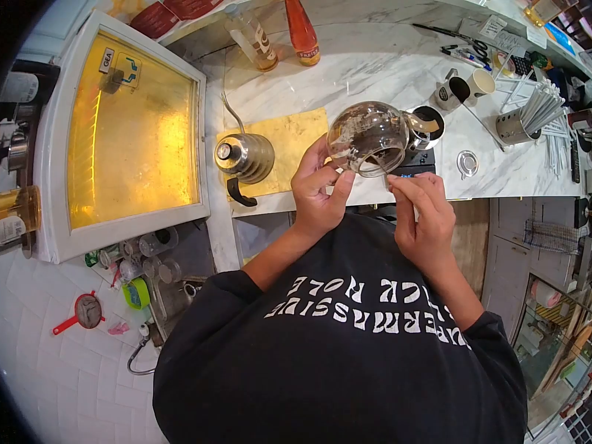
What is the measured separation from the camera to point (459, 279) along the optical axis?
263mm

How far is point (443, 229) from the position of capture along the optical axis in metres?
0.208

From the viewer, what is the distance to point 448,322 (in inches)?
8.47

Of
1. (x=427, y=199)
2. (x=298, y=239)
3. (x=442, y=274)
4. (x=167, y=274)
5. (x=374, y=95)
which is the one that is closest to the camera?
(x=427, y=199)

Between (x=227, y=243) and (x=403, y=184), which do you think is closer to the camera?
(x=403, y=184)

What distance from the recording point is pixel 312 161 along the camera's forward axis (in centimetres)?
30.5

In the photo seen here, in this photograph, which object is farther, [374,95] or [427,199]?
[374,95]

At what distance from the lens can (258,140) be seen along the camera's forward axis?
20.79 inches

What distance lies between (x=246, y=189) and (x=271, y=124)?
0.616 feet

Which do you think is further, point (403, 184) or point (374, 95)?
point (374, 95)

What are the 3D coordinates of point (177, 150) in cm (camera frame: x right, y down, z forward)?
(-29.4, -17.5, 48.7)

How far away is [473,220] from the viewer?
1.212 metres

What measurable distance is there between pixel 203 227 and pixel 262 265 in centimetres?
35.8

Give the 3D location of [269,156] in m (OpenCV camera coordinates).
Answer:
(-0.069, -0.165, 0.560)

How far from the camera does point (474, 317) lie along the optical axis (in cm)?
26.2

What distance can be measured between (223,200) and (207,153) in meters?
0.151

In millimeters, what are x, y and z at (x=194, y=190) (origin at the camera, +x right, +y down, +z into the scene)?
(-274, -86, 566)

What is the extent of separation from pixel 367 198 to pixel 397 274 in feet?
1.054

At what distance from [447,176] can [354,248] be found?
39.2 cm

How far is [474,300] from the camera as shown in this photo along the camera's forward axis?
10.59 inches

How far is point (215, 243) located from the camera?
0.658m

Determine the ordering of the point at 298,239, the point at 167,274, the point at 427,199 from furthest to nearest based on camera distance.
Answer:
the point at 167,274
the point at 298,239
the point at 427,199

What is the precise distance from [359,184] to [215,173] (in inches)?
15.81
